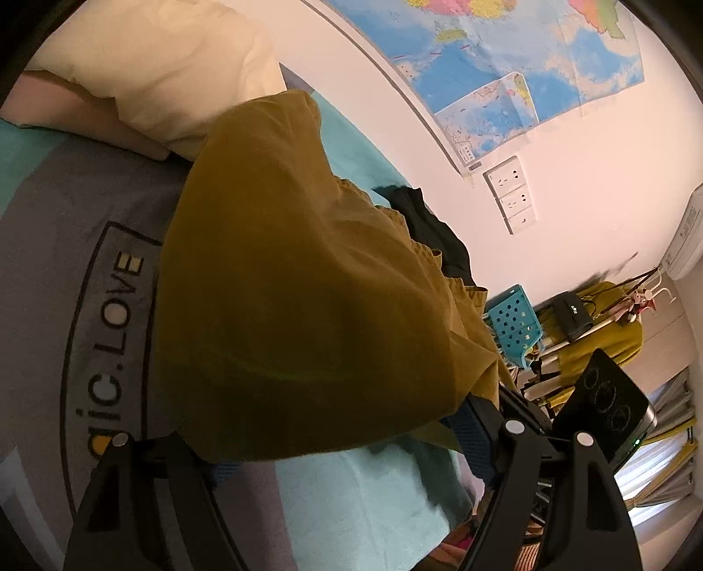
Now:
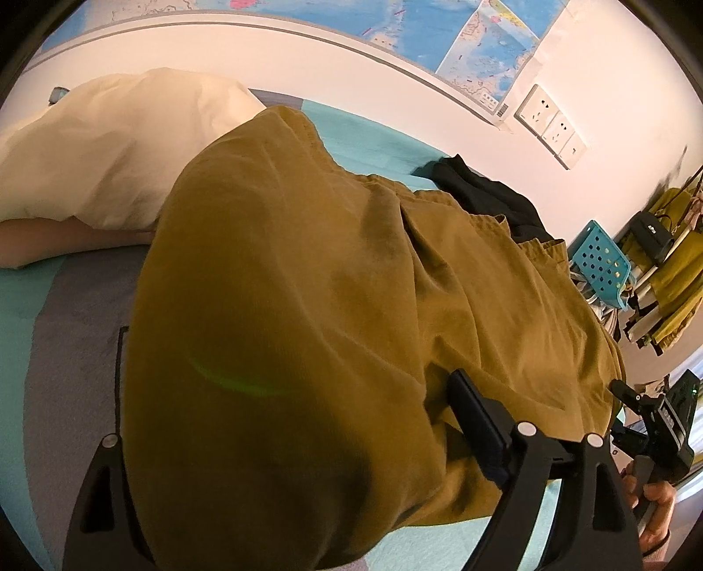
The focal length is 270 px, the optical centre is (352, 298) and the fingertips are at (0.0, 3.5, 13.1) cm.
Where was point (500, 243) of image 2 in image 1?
[430, 269]
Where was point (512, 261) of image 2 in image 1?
[436, 288]
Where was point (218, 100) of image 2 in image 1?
[259, 60]
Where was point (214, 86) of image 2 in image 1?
[261, 46]
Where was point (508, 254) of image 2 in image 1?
[434, 280]
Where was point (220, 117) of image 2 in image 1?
[254, 75]
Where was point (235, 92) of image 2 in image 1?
[272, 60]
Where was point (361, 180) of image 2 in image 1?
[337, 181]
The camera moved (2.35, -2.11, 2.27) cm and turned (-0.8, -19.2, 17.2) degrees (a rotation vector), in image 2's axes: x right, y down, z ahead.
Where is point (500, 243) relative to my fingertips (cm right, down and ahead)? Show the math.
In image 1: (430, 269)
Lens distortion: too large to triangulate
Depth by eye: about 22.2 cm
Right of the camera: about 13.9 cm
Down from the camera: about -5.2 cm
From the fingertips = (right, down, depth) - fingertips = (13.9, -5.2, 22.2) - (0.0, 3.5, 13.1) = (13.9, -8.7, 9.1) cm
Would closing now pinch that exact spot? no
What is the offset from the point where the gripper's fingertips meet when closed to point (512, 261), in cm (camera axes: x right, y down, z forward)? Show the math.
In image 1: (436, 288)
Lens distortion: too large to triangulate
Depth by eye: about 20.8 cm
Right of the camera: about 14.3 cm
Down from the camera: about -3.4 cm
From the fingertips = (right, down, depth) - fingertips = (14.3, -3.4, 20.8) - (0.0, 3.5, 13.1) = (14.3, -6.9, 7.7) cm
Would closing now pinch that exact spot? no
